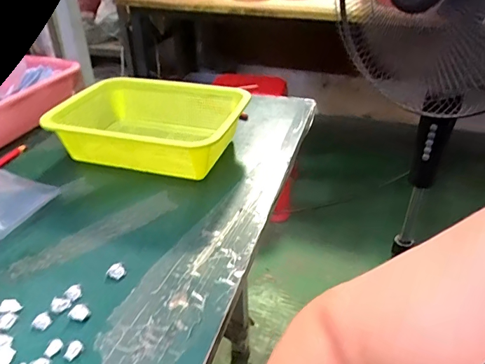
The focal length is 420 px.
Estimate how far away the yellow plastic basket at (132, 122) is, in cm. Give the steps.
Edge pixels: (42, 115), (233, 137)
Physical size ≈ 28.7 cm
Apparent size = sqrt((233 - 42)^2 + (137 - 115)^2) = 192 px
Distance = focal length * physical size / apparent size = 420 * 28.7 / 192 = 62.8 cm
